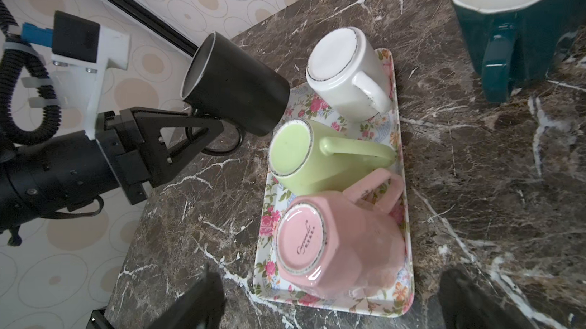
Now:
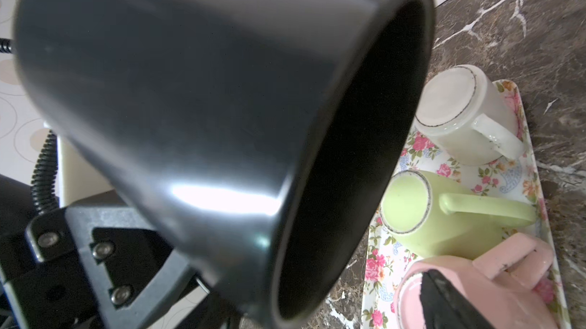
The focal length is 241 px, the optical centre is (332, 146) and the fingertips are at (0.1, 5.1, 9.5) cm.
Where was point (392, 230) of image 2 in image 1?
[278, 174]
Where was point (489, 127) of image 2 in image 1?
[366, 83]
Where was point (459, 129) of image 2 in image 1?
[343, 83]
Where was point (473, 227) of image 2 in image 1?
[348, 167]
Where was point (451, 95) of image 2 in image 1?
[337, 51]
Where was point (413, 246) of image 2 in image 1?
[297, 187]
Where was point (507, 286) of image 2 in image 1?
[369, 209]
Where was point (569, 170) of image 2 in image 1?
[420, 122]
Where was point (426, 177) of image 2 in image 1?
[310, 123]
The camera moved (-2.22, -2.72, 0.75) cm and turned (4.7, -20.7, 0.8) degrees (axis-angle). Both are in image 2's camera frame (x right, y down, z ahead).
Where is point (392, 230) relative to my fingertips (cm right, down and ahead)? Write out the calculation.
In image 1: (278, 174)
Lens distortion: small, but non-square pixels can throw off triangulation
Depth by eye ~ 21.7 cm
Right of the camera ~ 5.4 cm
Down from the camera ~ 7.0 cm
Offset = (right, down, depth) - fingertips = (5.4, 7.0, 21.7) - (0.1, 5.1, 9.5) = (5.3, 1.9, 12.2) cm
Between the fingers? no
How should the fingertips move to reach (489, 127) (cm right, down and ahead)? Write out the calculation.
In image 1: (366, 83)
Lens distortion: small, but non-square pixels can throw off triangulation
Depth by eye ~ 22.3 cm
Right of the camera ~ 14.6 cm
Down from the camera ~ -1.6 cm
Offset = (right, down, depth) - fingertips = (14.6, -1.6, 22.3) - (0.1, 5.1, 9.5) = (14.5, -6.7, 12.8) cm
Between the fingers? no
